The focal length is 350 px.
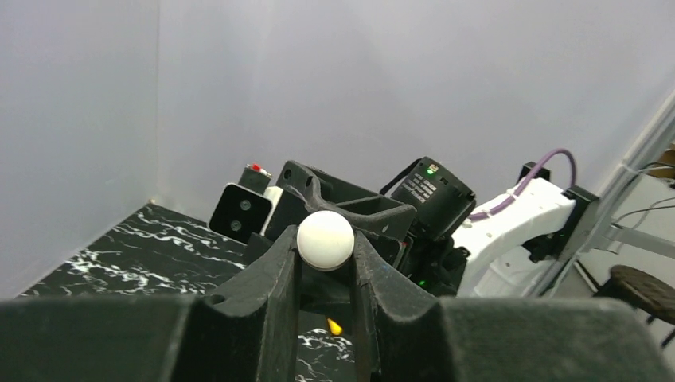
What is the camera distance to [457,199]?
27.7cm

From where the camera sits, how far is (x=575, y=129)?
2.249 feet

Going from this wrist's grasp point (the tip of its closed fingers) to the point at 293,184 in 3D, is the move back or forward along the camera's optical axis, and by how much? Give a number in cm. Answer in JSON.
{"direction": "forward", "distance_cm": 8.1}

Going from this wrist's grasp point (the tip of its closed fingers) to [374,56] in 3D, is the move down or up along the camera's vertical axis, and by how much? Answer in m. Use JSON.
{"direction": "up", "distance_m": 0.289}

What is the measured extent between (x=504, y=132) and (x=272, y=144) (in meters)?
0.50

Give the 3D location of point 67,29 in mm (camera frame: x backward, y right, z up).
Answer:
(-533, -414, 259)

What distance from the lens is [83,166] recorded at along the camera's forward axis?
25.27 inches

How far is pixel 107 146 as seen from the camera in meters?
0.69

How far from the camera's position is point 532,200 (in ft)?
1.34

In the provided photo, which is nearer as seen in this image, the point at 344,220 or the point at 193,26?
the point at 344,220

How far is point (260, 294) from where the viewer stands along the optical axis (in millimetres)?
80

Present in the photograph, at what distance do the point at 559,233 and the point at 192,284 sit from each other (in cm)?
64.6

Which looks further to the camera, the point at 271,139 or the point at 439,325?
the point at 271,139

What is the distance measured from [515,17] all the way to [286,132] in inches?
19.60

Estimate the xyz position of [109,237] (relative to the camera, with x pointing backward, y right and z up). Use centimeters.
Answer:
(-74.0, -48.2, -9.4)

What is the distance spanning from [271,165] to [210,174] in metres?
0.16

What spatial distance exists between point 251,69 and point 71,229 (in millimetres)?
479

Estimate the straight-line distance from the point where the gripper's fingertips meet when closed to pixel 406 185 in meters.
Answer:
0.16

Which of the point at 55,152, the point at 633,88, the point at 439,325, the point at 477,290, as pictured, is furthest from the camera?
the point at 633,88

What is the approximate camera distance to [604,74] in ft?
2.09

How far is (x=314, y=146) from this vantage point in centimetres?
77.7

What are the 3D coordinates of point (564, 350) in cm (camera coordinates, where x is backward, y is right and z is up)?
(-3.1, 2.1, -1.4)

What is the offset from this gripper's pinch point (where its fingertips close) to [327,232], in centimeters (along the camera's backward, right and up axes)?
(3.8, 0.1, 0.5)

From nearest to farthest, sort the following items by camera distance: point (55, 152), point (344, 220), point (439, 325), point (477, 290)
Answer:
point (439, 325) → point (344, 220) → point (477, 290) → point (55, 152)

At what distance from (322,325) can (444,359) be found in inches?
27.86

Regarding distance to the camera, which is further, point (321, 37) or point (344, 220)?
point (321, 37)

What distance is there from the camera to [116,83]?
66.9cm
